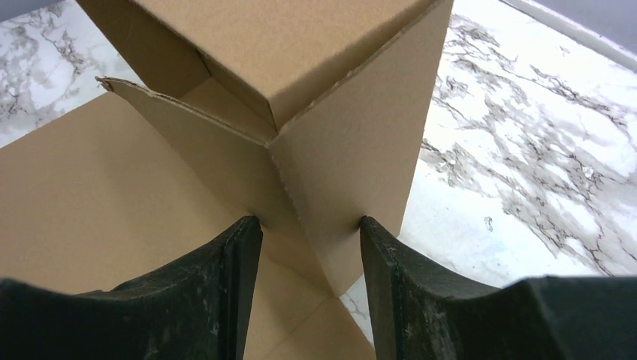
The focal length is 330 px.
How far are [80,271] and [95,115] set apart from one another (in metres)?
0.166

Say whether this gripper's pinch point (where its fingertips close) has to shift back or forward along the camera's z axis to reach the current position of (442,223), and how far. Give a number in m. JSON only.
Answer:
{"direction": "forward", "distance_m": 0.103}

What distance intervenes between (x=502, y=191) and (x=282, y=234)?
20.4cm

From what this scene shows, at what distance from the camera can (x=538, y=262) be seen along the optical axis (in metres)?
0.232

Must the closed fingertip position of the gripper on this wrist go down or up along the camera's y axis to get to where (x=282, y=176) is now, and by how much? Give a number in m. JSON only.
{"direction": "up", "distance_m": 0.020}

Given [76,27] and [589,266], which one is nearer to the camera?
[589,266]

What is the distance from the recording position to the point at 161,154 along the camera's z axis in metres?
0.293

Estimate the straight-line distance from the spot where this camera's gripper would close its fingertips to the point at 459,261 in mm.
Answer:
142

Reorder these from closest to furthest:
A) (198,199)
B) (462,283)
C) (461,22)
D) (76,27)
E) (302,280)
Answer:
(462,283) < (302,280) < (198,199) < (461,22) < (76,27)

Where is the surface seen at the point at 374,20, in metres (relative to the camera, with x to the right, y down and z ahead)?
(0.013, -0.039, 0.078)

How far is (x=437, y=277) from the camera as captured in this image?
0.077 metres

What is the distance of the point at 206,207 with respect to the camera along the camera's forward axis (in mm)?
259

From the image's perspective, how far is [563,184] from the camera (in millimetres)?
264

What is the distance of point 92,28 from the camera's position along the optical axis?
16.48 inches

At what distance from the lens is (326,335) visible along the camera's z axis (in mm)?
214

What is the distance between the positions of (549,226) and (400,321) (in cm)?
23.3

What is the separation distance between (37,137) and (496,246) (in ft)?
1.391

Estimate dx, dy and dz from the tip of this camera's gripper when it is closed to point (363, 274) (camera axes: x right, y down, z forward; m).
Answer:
(0.036, 0.047, 0.084)

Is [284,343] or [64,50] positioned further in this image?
[64,50]

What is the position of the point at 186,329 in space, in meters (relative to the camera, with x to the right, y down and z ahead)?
(-0.028, 0.031, 0.068)

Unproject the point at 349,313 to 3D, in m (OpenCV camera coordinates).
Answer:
(0.020, 0.089, 0.220)

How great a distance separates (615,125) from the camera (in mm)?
293

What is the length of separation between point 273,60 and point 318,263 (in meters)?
0.099

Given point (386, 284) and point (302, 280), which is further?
point (302, 280)

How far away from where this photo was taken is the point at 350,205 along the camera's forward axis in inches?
5.01

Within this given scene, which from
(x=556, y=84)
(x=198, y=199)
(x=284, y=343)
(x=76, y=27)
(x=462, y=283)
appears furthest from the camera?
(x=76, y=27)
